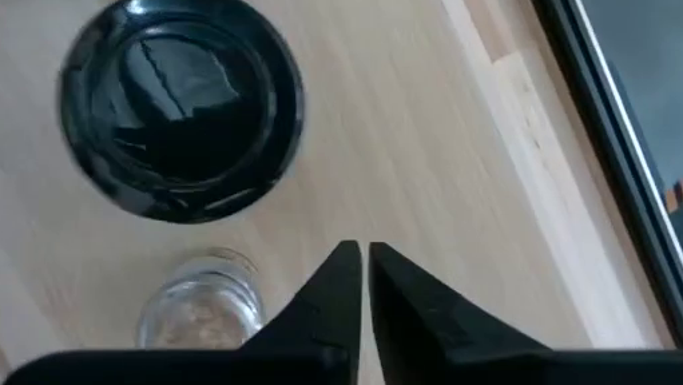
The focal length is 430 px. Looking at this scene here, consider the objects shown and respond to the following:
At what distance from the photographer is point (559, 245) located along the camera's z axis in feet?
1.244

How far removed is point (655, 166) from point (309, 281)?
1.516 metres

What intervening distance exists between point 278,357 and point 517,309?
8.03 inches

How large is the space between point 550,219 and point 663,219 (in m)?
0.108

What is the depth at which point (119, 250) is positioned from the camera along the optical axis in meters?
0.309

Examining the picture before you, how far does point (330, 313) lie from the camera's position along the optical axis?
68 mm

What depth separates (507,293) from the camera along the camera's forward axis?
0.692 feet

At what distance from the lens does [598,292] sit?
0.391 meters

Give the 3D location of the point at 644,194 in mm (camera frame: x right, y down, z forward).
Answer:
(263, 2, 384)

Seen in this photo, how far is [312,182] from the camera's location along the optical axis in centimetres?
18.8

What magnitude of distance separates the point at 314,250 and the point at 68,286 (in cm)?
22.1

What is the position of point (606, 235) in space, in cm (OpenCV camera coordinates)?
(23.3, 3.8, 39.0)

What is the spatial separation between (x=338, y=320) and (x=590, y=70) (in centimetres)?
38.7

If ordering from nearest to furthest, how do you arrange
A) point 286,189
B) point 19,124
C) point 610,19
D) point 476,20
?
point 286,189, point 19,124, point 476,20, point 610,19

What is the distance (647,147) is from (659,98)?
0.485ft

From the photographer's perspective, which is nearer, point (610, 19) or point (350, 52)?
point (350, 52)

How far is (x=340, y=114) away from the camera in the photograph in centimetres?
18.9

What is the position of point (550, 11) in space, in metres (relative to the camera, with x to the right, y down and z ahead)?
(0.171, -0.150, 0.359)

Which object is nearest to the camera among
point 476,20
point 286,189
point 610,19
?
point 286,189

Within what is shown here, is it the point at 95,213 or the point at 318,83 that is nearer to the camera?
the point at 318,83

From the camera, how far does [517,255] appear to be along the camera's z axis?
212mm

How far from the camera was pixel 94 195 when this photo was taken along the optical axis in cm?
30.3

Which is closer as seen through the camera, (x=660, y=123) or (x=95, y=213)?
(x=95, y=213)
